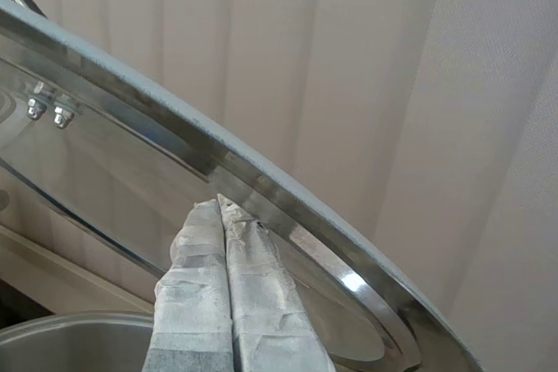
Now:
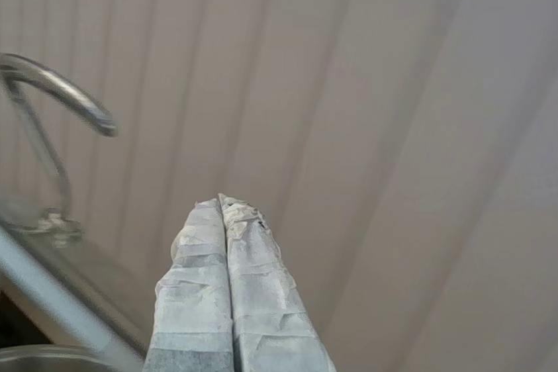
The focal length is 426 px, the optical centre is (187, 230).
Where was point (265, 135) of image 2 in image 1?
[261, 21]
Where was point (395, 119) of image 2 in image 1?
out of view
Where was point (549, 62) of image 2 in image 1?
out of view
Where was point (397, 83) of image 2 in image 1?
out of view
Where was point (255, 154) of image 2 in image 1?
[253, 48]
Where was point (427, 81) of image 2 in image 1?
out of view
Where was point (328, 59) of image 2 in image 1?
out of view
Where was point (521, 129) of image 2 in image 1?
out of view
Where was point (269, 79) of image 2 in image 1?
out of view
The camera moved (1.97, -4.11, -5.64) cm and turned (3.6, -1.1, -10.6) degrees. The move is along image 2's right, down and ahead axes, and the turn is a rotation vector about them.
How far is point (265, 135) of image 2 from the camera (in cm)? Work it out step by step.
Match in image 1: (261, 21)
Lens distortion: small
With the camera's turn undone = (261, 21) rotated by (-3.6, 1.1, 10.6) degrees = (301, 70)
Shift in y = 70 - 135 = -65 px
Pixels from centre = 70 - 230 = -160 px
Depth = (focal length * move down - pixels from centre * move ahead) / shift = (426 * (-4.11) - (-160) * (-5.64)) / (-65) = (-1750.86 - 902.4) / (-65) = -2653.26 / (-65) = 40.8 cm
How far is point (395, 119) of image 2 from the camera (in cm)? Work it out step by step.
Match in image 1: out of view, so can't triangulate
Depth ~ 32.7 cm
